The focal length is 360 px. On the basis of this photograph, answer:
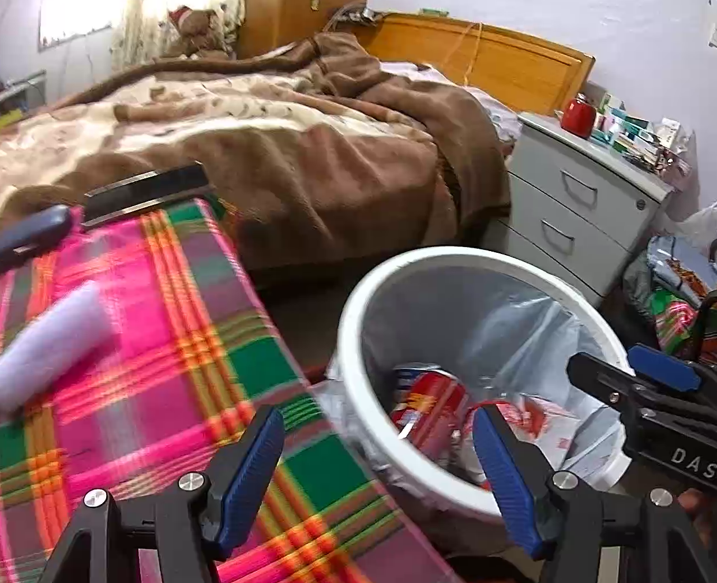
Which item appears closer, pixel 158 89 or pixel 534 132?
pixel 534 132

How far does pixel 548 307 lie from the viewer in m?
0.299

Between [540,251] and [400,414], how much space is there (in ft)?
2.356

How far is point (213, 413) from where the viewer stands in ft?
0.580

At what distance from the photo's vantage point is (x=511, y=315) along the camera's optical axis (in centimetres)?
31.7

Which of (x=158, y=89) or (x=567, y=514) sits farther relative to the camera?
(x=158, y=89)

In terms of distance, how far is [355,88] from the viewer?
921mm

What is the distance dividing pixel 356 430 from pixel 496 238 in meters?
0.832

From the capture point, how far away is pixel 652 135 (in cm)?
58.2

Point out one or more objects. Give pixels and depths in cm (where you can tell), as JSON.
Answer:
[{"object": "white foam roll", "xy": [48, 343]}, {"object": "red can", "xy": [429, 406], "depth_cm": 24.7}, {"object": "bin", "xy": [446, 487], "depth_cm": 15.2}, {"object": "plaid cloth", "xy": [155, 374], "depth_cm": 18.7}]

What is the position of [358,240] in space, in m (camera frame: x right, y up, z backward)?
(0.000, 0.098, -0.683)

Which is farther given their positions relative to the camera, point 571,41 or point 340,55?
point 340,55

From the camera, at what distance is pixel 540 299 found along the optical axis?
30.2cm

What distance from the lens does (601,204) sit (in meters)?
0.622

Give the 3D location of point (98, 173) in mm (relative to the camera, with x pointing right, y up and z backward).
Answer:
(-409, 192, -425)

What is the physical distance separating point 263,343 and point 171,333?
0.065 meters

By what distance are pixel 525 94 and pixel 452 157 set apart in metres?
0.581

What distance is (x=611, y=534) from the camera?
0.169ft
